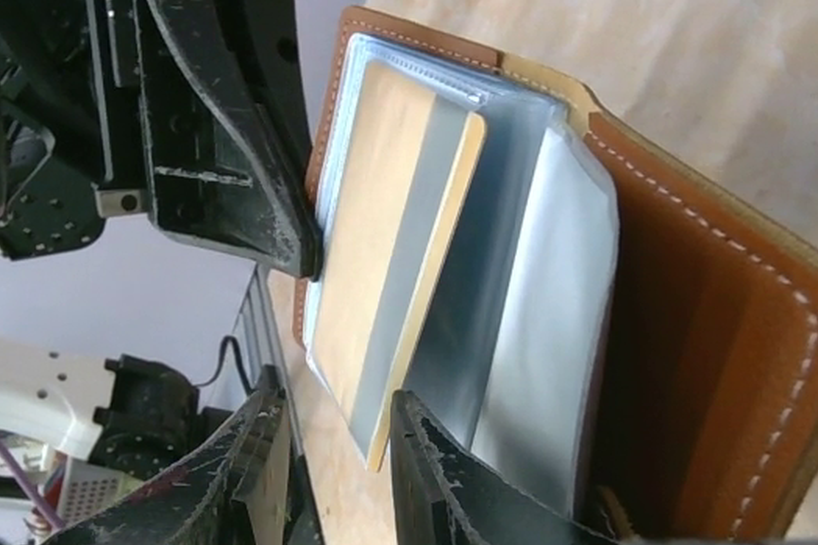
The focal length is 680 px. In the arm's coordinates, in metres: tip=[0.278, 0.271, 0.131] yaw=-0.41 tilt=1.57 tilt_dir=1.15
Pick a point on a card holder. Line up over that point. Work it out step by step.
Card holder: pixel (740, 338)
Going straight down, the gripper lands at: (714, 501)
Gap right in the picture ≈ 0.073 m
Gap up in the picture ≈ -0.024 m, ignoring height (the point only appears above the landing spot because of the viewpoint)
Picture right, in the arm's axes = (cos(yaw), sin(yaw)) = (cos(-0.41), sin(-0.41)) = (0.917, -0.399)
Picture up, in the arm's axes = (-sin(yaw), cos(yaw)) = (0.399, 0.917)
Move = gap right × picture right + gap up × picture up = 0.073 × (0.917, -0.399) + (-0.024) × (0.399, 0.917) = (0.057, -0.051) m
Goal = tip + move = (0.278, 0.271) + (0.057, -0.051) = (0.335, 0.220) m
Distance to move = √(0.057² + (-0.051)²) = 0.076 m
Lined up before moving (within 0.02 m)? 0.076 ≥ 0.02, so no
